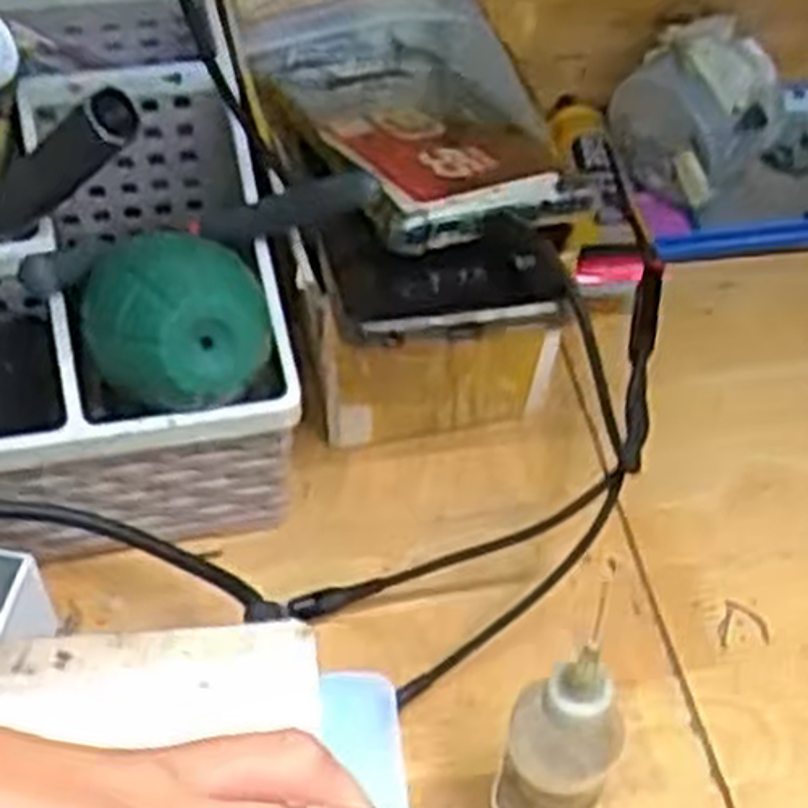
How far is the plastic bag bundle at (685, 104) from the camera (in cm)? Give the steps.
Opposite edges: (762, 46), (630, 179)
Real size ≈ 8.5 cm
Apparent size = √((762 - 630)² + (179 - 46)²) = 187 px
Focal length ≈ 1260 px
Distance from the camera = focal length · real size / apparent size = 1260 · 8.5 / 187 = 57.3 cm
